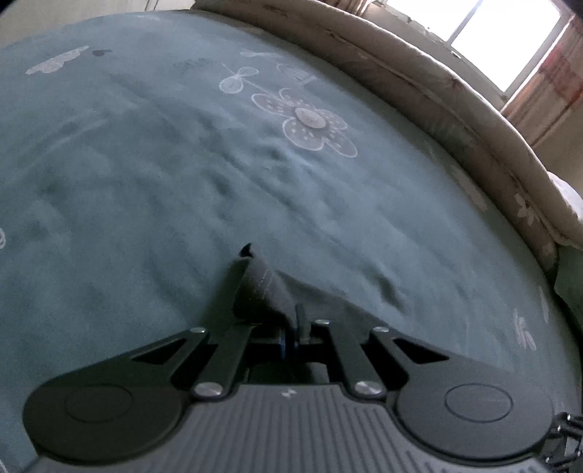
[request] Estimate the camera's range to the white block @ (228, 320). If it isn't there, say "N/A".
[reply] N/A
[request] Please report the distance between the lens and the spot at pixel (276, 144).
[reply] ~0.304 m.
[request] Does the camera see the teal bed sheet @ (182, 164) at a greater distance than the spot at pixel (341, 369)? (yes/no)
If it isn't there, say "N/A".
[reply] Yes.
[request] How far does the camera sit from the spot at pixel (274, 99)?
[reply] ~0.377 m.
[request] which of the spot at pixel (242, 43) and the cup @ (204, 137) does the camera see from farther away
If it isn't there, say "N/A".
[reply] N/A
